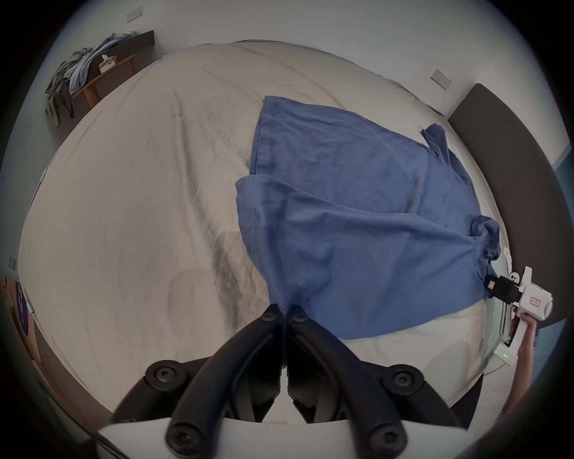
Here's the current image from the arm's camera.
Comparing the point at (187, 241) and the point at (333, 104), the more distant object is the point at (333, 104).
Checking the point at (184, 134) against the point at (343, 338), the farther from the camera turns out to be the point at (184, 134).
The actual distance between the point at (341, 104) and the point at (184, 134) is close to 335 mm.
Out of the point at (197, 331) and the point at (341, 104), the one further from the camera is the point at (341, 104).
Measured from the camera, the point at (173, 208) is 163 mm away.
From the point at (173, 208) to the point at (187, 241) it is 46 mm.
